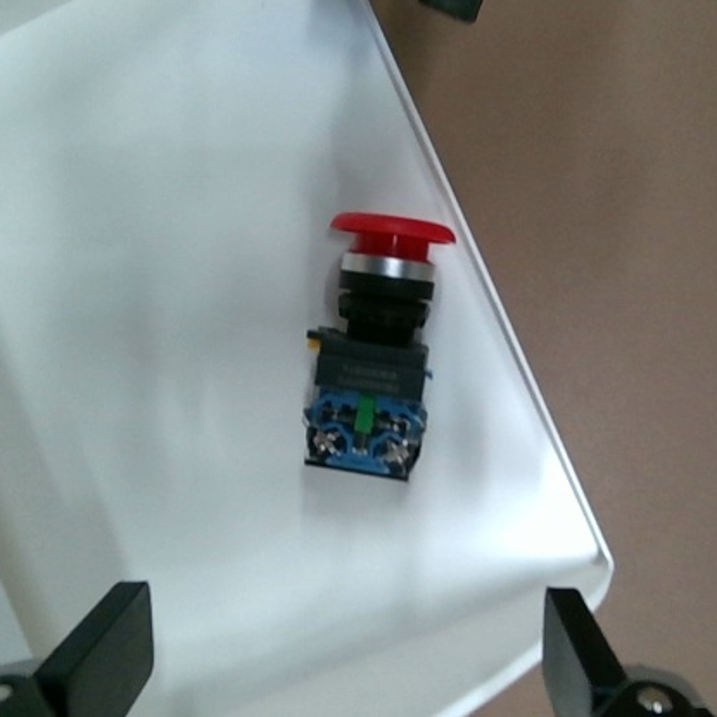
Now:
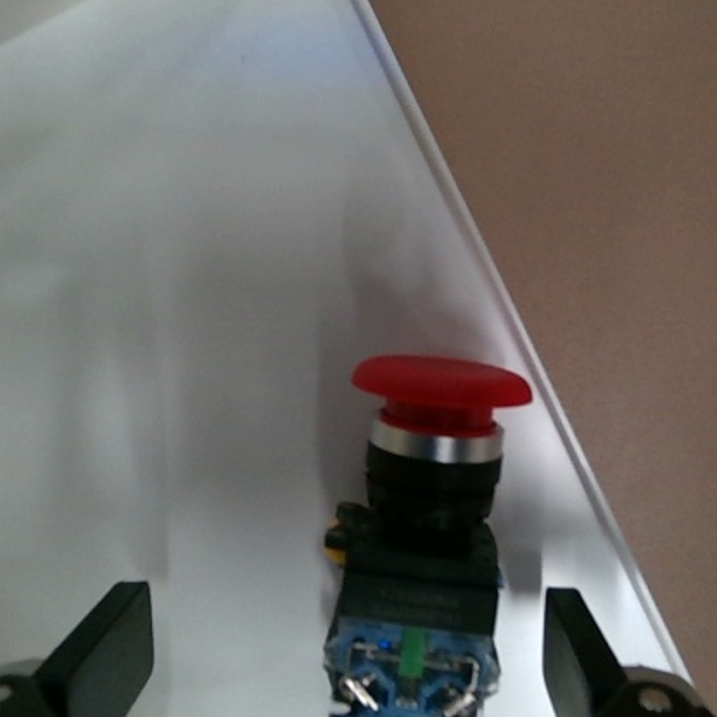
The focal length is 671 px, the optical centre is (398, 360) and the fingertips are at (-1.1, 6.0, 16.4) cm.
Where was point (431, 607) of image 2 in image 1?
[378, 379]
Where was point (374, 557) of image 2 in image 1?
[339, 344]
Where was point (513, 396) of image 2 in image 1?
[443, 237]
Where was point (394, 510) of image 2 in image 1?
[355, 312]
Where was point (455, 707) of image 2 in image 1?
[393, 455]
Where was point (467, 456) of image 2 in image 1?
[407, 274]
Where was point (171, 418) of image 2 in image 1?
[197, 276]
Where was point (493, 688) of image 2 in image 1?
[419, 441]
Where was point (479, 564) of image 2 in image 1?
[414, 353]
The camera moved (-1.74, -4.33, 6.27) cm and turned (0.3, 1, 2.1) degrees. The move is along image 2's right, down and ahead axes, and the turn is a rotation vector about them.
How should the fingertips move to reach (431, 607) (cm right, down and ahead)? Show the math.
Match in image 1: (378, 379)
Lens distortion: small
Without the rotation = (378, 379) rotated by (-0.3, -1, -2.1) degrees = (367, 383)
Disparity in y = 383 - 607 = -224 px
Pixels from centre = 383 - 360 = 23 px
Depth = (focal length × move down - pixels from centre × move ahead) / disparity = (671 × (-4.33) - 23 × 6.27) / (-224) = (-2905.43 - 144.21) / (-224) = -3049.64 / (-224) = 13.6 cm
Right of the camera = (x - centre x) × depth / focal length = (431 - 398) × 13.6 / 671 = 0.7 cm
Down from the camera = (y - centre y) × depth / focal length = (607 - 360) × 13.6 / 671 = 5.0 cm
Offset = (right, down, depth) - fingertips = (0.7, 5.0, 13.6) - (-1.1, 6.0, 16.4) = (1.8, -1.0, -2.8) cm
Between the fingers? maybe
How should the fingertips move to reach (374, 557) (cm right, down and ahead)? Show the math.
Match in image 1: (339, 344)
Lens distortion: small
Without the rotation = (339, 344) rotated by (-0.3, -1, -2.1) degrees = (327, 350)
Disparity in y = 350 - 557 = -207 px
Pixels from centre = 350 - 360 = -10 px
Depth = (focal length × move down - pixels from centre × move ahead) / disparity = (671 × (-4.33) - (-10) × 6.27) / (-207) = (-2905.43 - (-62.7)) / (-207) = -2842.73 / (-207) = 13.7 cm
Right of the camera = (x - centre x) × depth / focal length = (374 - 398) × 13.7 / 671 = -0.5 cm
Down from the camera = (y - centre y) × depth / focal length = (557 - 360) × 13.7 / 671 = 4.0 cm
Offset = (right, down, depth) - fingertips = (-0.5, 4.0, 13.7) - (-1.1, 6.0, 16.4) = (0.6, -2.0, -2.7) cm
Between the fingers? no
